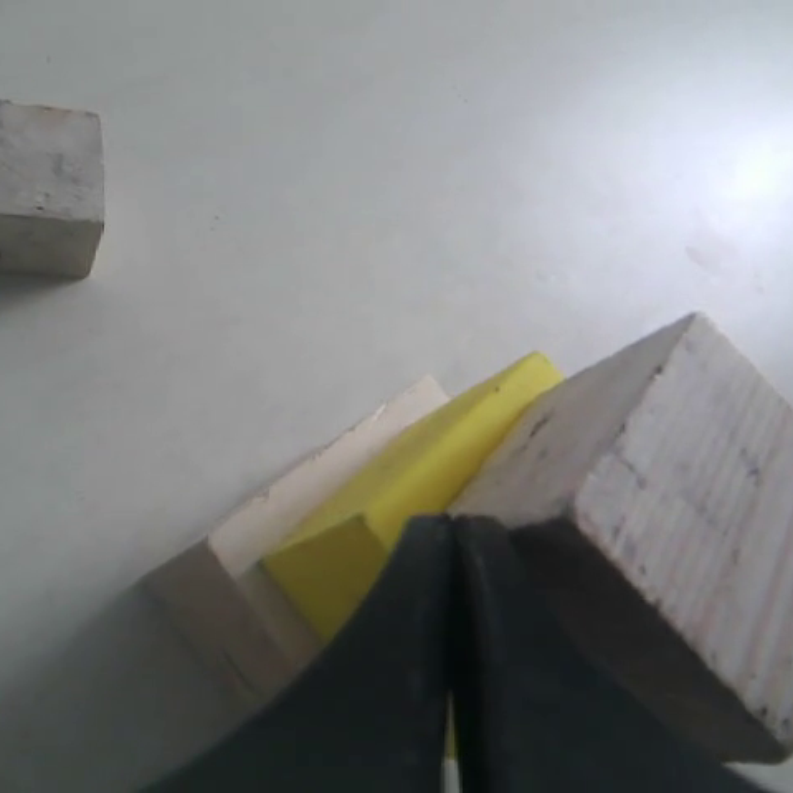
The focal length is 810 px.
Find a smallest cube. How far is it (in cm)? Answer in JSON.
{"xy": [30, 184], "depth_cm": 24.1}
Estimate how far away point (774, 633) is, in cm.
12.3
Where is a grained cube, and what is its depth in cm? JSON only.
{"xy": [686, 514], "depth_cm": 12.2}
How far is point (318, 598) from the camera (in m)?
0.182
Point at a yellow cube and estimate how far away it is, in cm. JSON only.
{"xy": [407, 498], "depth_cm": 15.4}
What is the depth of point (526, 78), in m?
0.427
